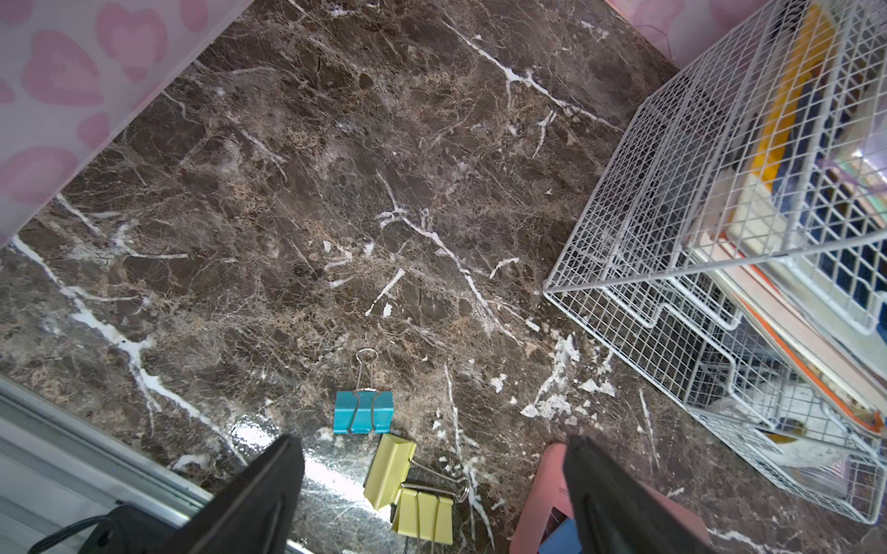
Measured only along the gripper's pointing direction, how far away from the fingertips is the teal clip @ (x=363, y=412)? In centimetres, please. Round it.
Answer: 12 cm
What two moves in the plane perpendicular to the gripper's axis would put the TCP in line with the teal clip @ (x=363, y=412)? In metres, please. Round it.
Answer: Left by 0.06 m / down by 0.13 m
